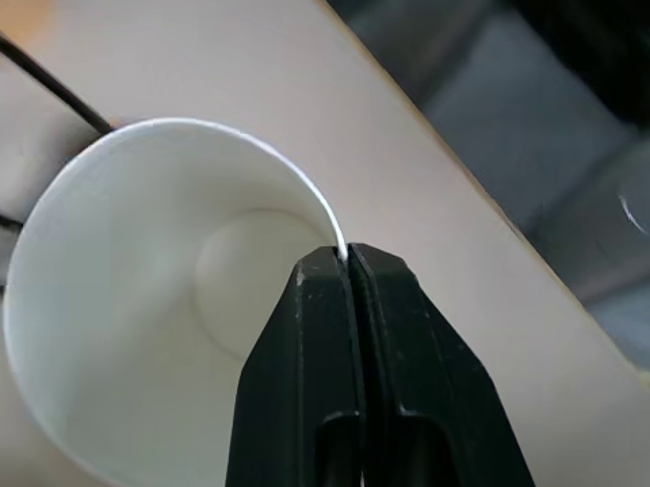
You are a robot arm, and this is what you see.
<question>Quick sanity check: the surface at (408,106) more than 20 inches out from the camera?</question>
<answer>No</answer>
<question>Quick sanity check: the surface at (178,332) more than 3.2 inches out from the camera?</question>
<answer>Yes</answer>
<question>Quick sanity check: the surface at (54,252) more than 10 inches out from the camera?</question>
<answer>No</answer>
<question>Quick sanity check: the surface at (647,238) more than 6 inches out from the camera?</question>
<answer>Yes</answer>
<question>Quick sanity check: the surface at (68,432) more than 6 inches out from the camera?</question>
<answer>No</answer>
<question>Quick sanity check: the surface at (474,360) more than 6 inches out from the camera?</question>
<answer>No</answer>
